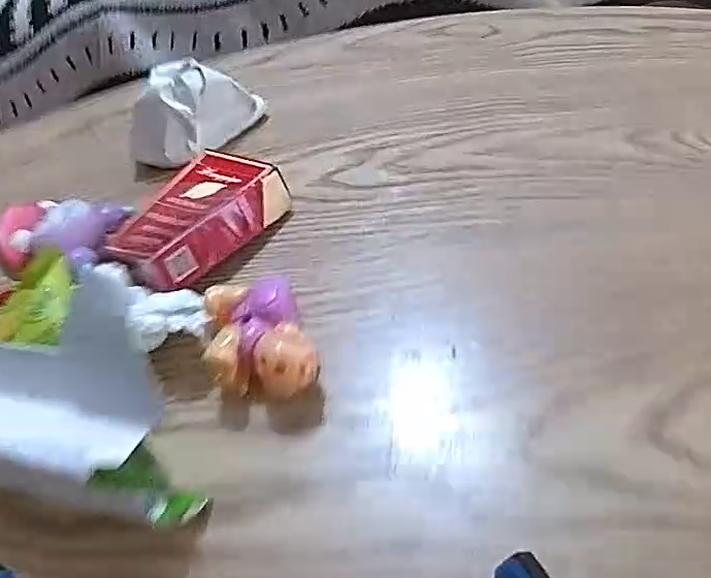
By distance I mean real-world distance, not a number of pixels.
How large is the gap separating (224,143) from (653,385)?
0.29 m

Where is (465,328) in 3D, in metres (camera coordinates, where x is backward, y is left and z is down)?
(-0.263, -0.046, 0.016)

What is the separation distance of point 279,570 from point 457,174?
0.730 ft

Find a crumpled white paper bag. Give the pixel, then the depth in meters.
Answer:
[191,109], 0.374 meters

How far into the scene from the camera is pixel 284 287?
10.47 inches

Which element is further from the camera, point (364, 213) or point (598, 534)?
point (364, 213)

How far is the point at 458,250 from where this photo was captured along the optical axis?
0.971 ft

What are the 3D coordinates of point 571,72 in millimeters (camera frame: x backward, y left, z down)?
(-397, -148, -150)

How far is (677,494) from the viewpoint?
197 millimetres

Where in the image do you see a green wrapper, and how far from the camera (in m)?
[155, 486], 0.214 m

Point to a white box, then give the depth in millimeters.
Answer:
(52, 414), 205 millimeters

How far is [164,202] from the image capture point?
326mm

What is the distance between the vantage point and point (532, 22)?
1.506 ft

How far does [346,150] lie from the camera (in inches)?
14.54

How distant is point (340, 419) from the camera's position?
24.2 centimetres

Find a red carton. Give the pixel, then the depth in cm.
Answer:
[206, 218], 30.0 cm

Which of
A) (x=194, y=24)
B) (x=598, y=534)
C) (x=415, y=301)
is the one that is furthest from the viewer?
(x=194, y=24)

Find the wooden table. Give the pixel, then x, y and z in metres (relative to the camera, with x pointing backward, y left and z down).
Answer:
[619,218], at (-0.295, -0.131, -0.039)

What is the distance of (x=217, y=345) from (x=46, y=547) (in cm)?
11.1

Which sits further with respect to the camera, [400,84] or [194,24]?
[194,24]

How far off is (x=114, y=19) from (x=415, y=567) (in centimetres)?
84.3

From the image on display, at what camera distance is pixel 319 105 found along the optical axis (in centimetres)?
41.2
